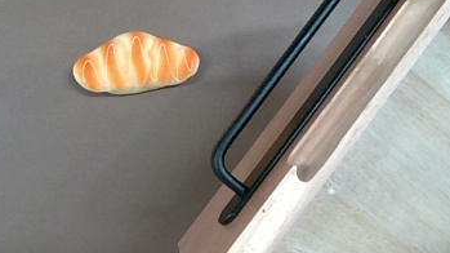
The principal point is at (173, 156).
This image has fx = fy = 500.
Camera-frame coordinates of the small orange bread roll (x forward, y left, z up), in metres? 0.527, 0.038, 0.099
